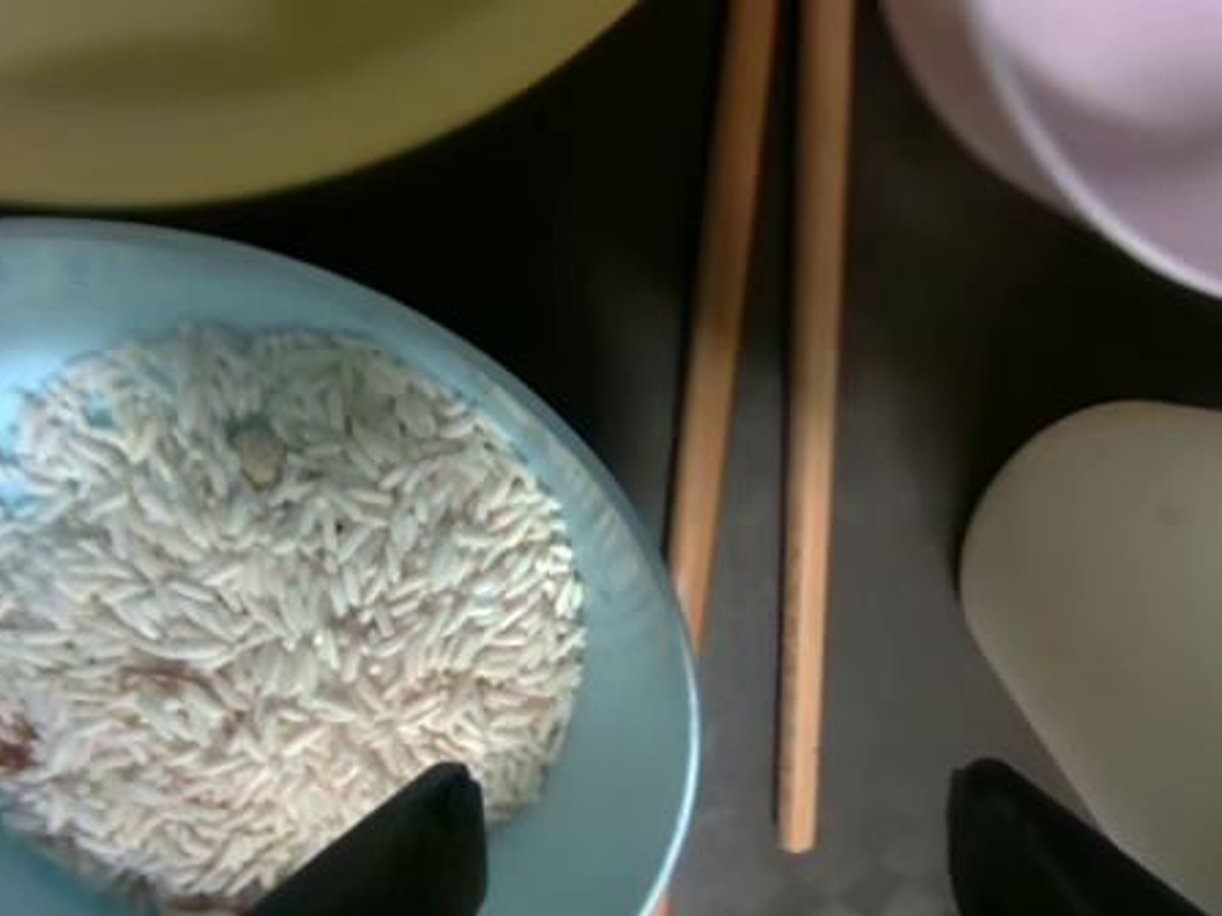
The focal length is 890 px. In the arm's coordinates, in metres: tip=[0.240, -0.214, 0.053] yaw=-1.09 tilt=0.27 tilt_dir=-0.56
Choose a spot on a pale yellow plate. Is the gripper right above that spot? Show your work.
Pale yellow plate: at (25, 99)
Spot straight below the gripper: (648, 657)
Offset right in the picture ~ -0.071 m
Offset up in the picture ~ 0.073 m
Picture right, in the arm's axes = (cos(yaw), sin(yaw)) = (cos(-1.09), sin(-1.09)) = (0.462, -0.887)
Picture up, in the arm's axes = (-sin(yaw), cos(yaw)) = (0.887, 0.462)
Move = offset right * picture right + offset up * picture up = -0.071 * (0.462, -0.887) + 0.073 * (0.887, 0.462) = (0.032, 0.097) m
Goal = tip + move = (0.240, -0.214) + (0.032, 0.097) = (0.272, -0.117) m
Distance to move = sqrt(0.032**2 + 0.097**2) = 0.102 m
Lined up (within 0.02 m)? 0.102 >= 0.02, so no
